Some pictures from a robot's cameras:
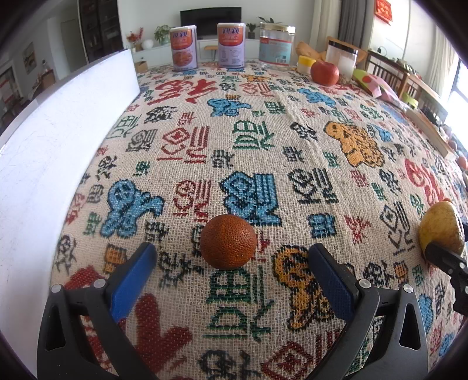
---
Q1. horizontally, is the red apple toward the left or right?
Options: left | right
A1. right

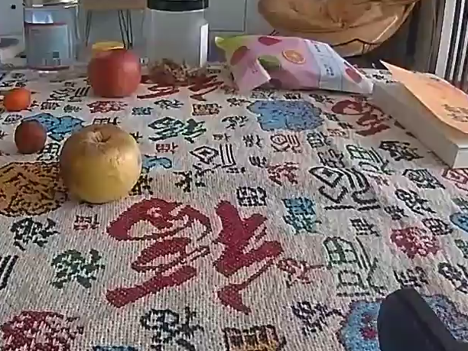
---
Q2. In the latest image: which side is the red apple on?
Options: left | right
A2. left

